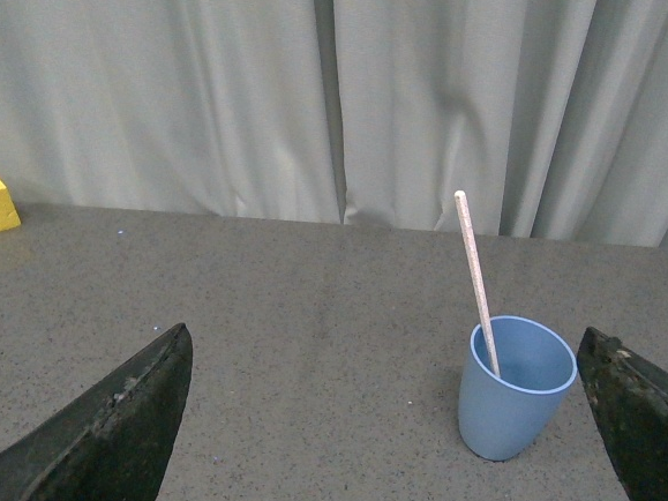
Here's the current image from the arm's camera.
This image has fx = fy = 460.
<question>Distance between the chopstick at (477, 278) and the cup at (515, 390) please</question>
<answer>8.0 centimeters</answer>
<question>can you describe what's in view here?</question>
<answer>a blue cup with a thin pale pink stick standing in it sits on a speckled grey-brown surface. two dark gripper fingers show at the lower corners, and a bit of something yellow is at the left edge. a pale curtain hangs across the back.</answer>
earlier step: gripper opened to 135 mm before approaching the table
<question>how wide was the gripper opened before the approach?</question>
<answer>135 mm</answer>
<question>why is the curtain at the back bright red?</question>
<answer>it's not red, it's a pale grey or off-white</answer>
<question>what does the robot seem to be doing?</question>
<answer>it seems to be working with the stick and the blue cup, either putting the stick in or getting ready to take it out.</answer>
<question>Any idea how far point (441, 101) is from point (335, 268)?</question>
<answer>Around 25.6 centimeters, point to point.</answer>
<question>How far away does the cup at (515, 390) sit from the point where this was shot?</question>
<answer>Depth: 31.1 centimeters.</answer>
